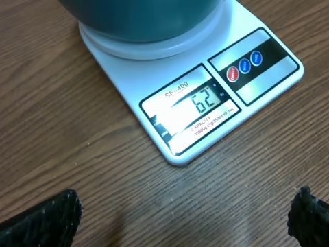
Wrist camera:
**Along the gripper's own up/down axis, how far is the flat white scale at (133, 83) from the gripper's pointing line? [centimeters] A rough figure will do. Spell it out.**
up two centimetres

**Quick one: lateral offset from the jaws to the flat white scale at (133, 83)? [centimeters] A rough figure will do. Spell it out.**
left five centimetres

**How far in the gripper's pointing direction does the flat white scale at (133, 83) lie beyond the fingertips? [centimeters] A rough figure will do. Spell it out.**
twelve centimetres

